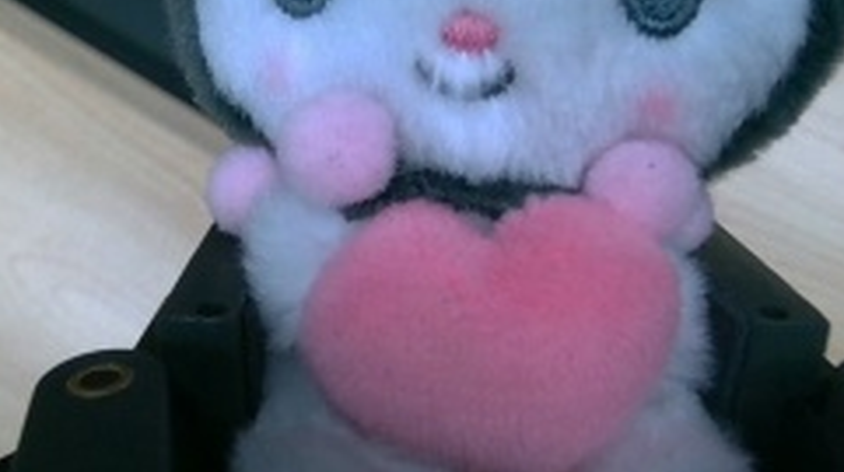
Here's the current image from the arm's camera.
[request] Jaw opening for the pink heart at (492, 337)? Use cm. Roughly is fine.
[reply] 3
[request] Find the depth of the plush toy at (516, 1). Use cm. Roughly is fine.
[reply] 7
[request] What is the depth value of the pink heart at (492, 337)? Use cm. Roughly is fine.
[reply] 7
